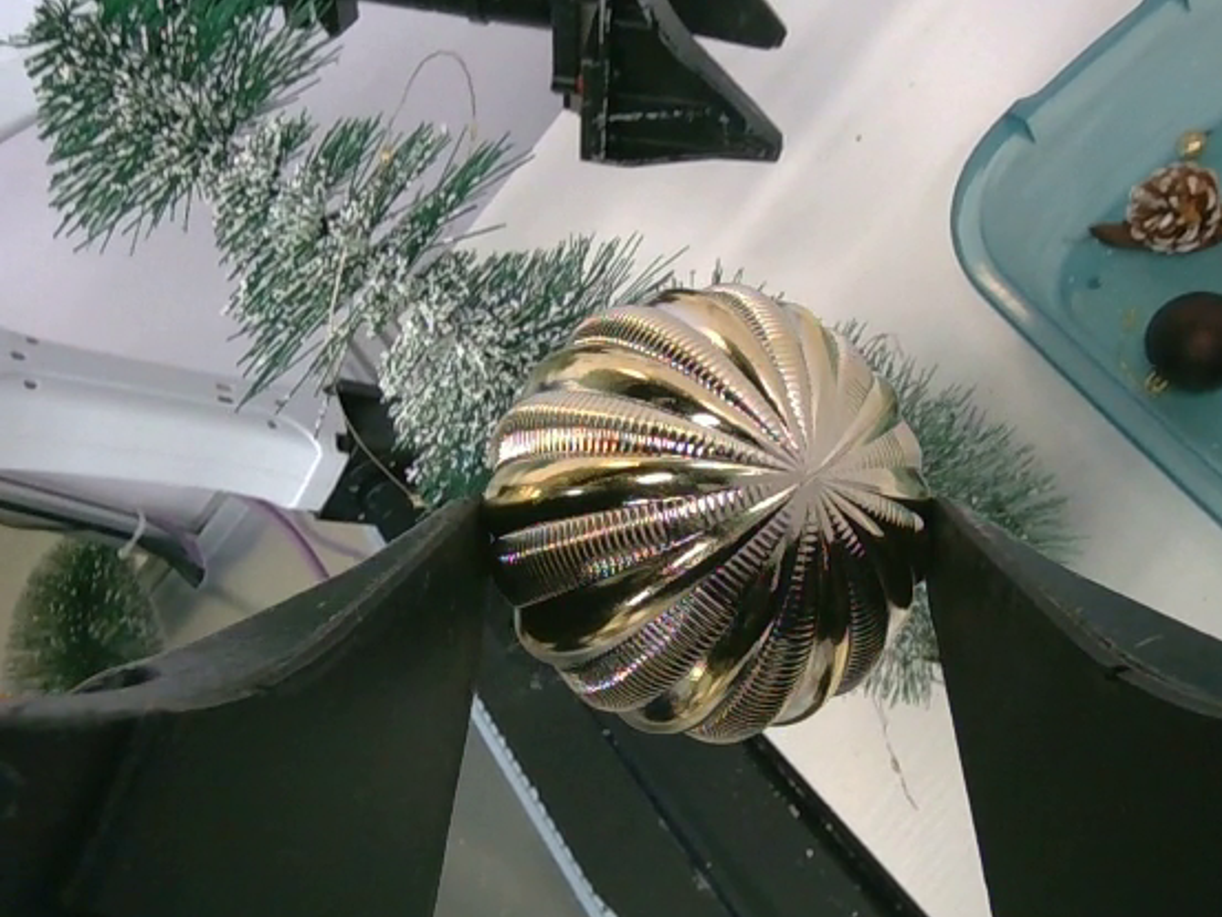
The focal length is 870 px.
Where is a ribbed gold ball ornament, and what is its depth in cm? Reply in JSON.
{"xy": [710, 493], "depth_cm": 12.4}
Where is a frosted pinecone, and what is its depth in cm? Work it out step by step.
Position in the image: (1176, 215)
Edges: (1160, 168), (1188, 252)
Apparent size = √((1188 − 1160)² + (252 − 168)²) = 89 px
Actual size ≈ 4.5 cm
Distance = focal length × actual size / apparent size = 870 × 4.5 / 89 = 44.0 cm
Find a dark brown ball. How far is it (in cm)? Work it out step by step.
Position in the image: (1201, 339)
Edges: (1201, 292), (1201, 392)
Apparent size = 392 − 292 = 100 px
Actual size ≈ 4.6 cm
Distance = focal length × actual size / apparent size = 870 × 4.6 / 100 = 40.0 cm
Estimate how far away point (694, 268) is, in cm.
63.2
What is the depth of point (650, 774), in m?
0.490
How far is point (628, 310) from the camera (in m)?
0.140
